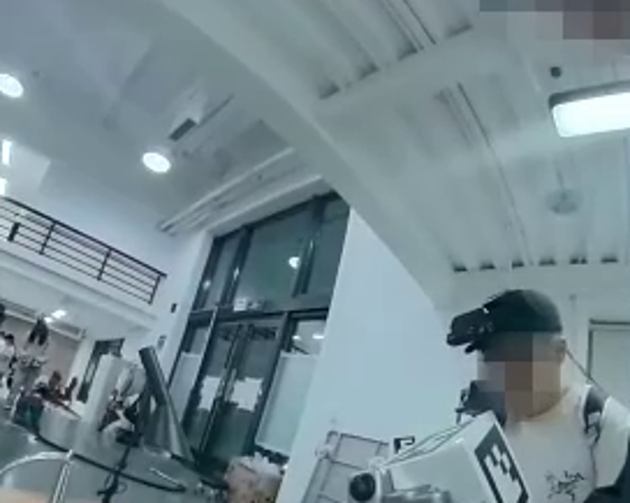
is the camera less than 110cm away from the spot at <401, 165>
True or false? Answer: false
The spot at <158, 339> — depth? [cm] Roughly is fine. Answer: about 495cm
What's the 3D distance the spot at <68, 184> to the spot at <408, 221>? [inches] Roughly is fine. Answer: about 188in
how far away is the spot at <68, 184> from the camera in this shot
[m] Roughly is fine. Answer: about 4.66m
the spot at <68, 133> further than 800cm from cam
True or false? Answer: false
